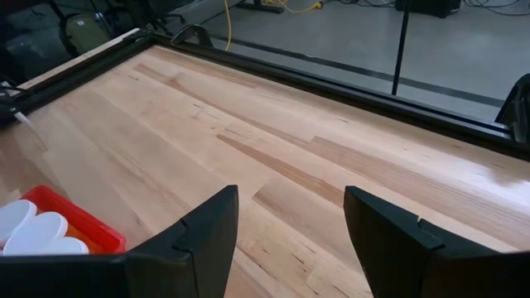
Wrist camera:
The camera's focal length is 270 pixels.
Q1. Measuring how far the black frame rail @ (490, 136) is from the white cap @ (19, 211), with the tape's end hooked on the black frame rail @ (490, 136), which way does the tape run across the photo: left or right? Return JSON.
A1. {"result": "left"}

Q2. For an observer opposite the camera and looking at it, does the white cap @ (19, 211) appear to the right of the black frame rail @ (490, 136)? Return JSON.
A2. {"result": "yes"}

